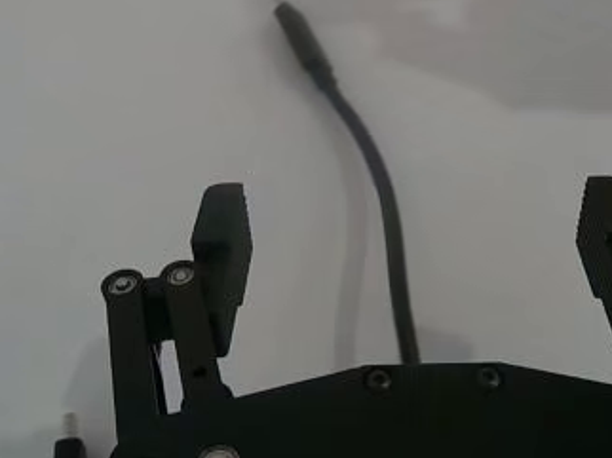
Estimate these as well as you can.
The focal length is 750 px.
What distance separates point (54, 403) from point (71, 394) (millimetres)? 5
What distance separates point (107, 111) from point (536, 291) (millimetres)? 178
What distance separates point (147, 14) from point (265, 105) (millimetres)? 80
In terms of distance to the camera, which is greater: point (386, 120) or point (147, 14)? point (147, 14)
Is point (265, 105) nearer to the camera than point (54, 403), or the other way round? point (54, 403)
